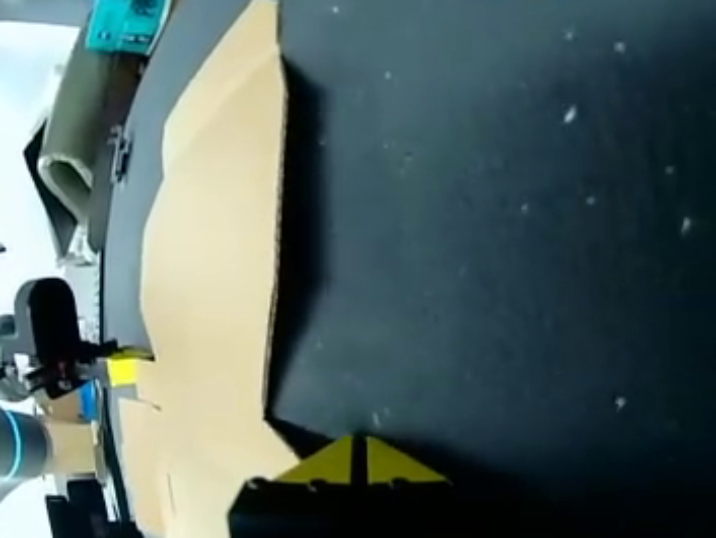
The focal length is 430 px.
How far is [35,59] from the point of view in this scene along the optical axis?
7.642 feet

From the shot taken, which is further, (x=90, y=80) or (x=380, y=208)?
(x=90, y=80)

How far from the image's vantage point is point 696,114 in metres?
0.044

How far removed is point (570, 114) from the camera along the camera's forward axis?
6.1cm

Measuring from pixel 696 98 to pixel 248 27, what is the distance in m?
0.194

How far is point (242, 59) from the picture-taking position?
18.0cm

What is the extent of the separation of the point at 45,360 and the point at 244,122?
303 millimetres

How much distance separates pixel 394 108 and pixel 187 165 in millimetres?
177

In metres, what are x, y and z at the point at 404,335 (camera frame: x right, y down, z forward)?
(0.010, 0.015, 0.091)

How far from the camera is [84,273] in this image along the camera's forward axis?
1385 mm

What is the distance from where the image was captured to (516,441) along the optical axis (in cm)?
6.7

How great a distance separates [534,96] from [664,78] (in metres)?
0.025

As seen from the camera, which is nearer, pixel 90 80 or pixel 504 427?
pixel 504 427

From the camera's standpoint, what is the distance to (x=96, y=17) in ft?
4.366

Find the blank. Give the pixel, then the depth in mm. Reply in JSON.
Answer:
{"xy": [207, 264], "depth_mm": 188}

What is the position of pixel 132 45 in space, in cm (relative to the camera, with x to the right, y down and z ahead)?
(-100.9, -100.8, 152.9)

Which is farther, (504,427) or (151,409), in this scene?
(151,409)

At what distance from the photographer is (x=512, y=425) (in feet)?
0.224
